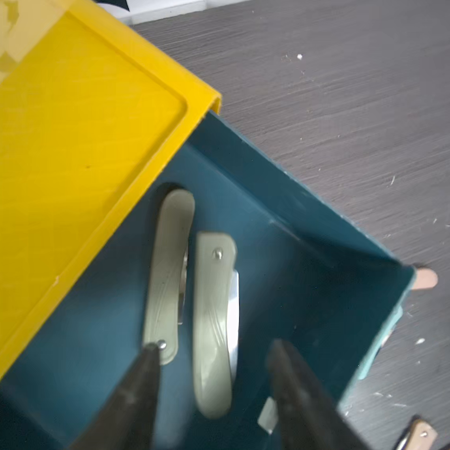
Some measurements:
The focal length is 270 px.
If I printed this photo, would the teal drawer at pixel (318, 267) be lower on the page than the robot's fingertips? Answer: no
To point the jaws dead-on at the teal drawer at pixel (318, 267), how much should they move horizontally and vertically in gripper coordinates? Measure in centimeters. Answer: 7.2 centimetres to the right, 2.6 centimetres down
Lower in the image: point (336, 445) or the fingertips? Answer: point (336, 445)
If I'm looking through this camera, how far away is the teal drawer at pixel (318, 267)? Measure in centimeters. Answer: 18.0 centimetres
